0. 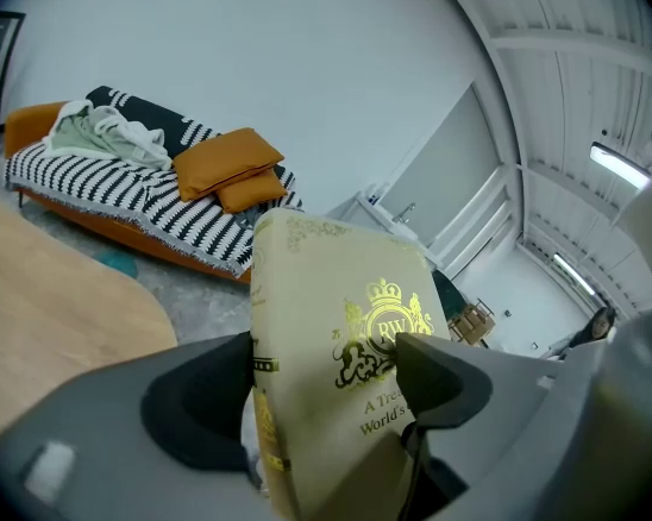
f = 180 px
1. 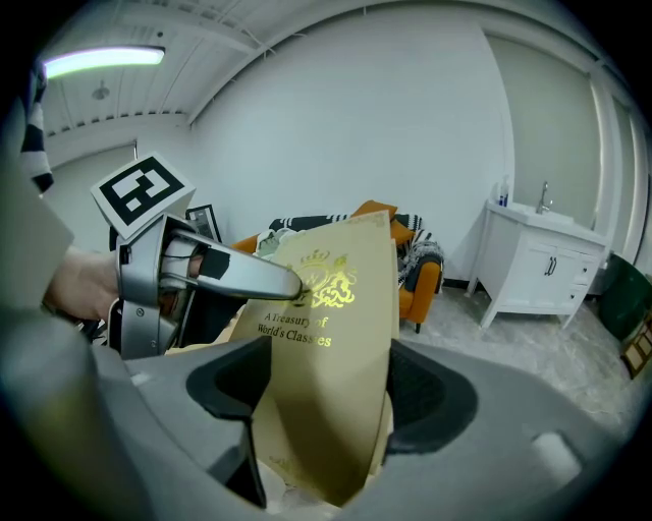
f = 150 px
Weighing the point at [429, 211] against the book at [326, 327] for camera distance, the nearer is the book at [326, 327].
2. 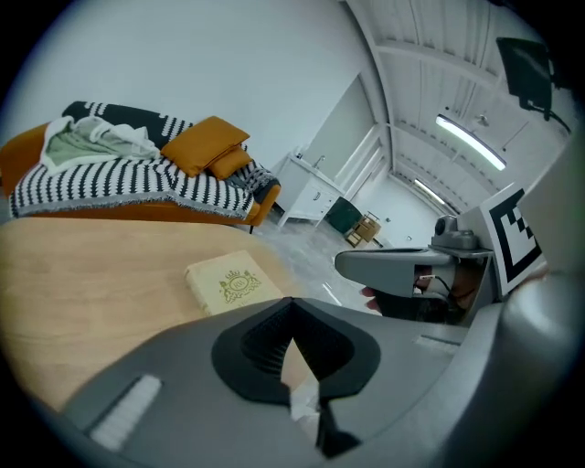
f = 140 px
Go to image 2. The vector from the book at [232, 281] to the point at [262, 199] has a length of 0.78 m.
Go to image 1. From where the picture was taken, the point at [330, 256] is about 0.14 m away.
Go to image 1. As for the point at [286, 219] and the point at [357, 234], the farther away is the point at [286, 219].
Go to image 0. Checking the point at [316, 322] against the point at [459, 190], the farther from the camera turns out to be the point at [459, 190].
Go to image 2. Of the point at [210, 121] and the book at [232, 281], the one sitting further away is the point at [210, 121].
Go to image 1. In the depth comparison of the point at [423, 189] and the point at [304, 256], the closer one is the point at [304, 256].
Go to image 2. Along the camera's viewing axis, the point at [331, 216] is 3.01 m out.
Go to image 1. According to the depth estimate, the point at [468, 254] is 1.01 m from the camera.
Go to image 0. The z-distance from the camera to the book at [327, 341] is 0.10 m.
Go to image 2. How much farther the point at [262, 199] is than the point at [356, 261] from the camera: 0.86 m.
